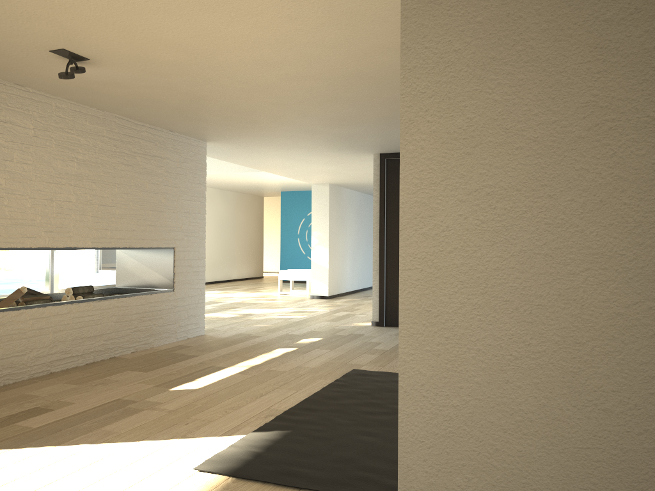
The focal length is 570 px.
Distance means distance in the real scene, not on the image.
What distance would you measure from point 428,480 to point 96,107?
155 inches

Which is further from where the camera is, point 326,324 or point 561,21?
point 326,324

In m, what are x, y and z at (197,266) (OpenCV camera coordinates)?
(-1.29, 0.29, 5.63)

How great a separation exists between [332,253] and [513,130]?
8512 mm

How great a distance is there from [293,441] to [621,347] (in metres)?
1.79

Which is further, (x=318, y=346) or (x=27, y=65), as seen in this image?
(x=318, y=346)

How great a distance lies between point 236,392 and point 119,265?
2564mm

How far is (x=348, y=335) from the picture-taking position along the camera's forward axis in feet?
18.9

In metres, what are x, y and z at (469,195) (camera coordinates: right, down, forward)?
(0.32, -0.09, 1.26)

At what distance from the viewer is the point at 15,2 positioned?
8.02 ft

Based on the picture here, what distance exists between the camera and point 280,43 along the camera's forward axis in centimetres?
292

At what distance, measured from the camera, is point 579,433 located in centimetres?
118

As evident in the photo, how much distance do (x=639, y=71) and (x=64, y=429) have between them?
283 cm

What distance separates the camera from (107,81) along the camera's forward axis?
11.9ft

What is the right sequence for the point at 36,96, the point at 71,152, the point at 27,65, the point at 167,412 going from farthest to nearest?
the point at 71,152 → the point at 36,96 → the point at 27,65 → the point at 167,412

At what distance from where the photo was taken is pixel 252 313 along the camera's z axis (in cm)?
751

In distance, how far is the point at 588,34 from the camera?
1.18 m

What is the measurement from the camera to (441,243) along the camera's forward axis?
4.22 feet

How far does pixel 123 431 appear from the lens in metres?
2.76

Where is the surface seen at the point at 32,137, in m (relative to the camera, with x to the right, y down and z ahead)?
(-1.99, -0.68, 3.83)

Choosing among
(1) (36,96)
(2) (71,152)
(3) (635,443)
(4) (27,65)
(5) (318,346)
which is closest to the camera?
(3) (635,443)

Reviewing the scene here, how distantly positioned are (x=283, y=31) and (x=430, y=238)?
183 centimetres

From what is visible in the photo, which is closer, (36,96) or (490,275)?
(490,275)
